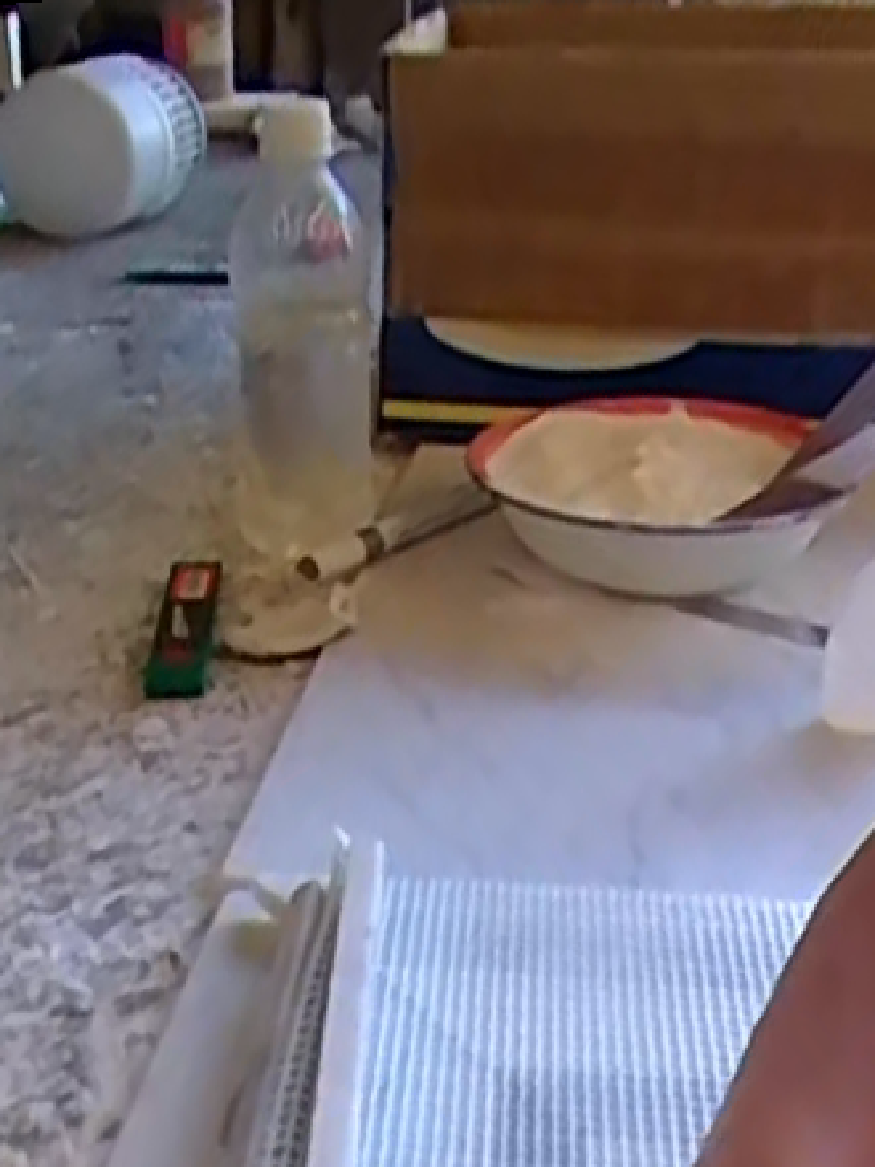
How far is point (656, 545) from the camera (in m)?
0.676
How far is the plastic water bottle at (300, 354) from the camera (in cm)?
70.0
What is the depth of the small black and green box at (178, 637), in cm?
66.6
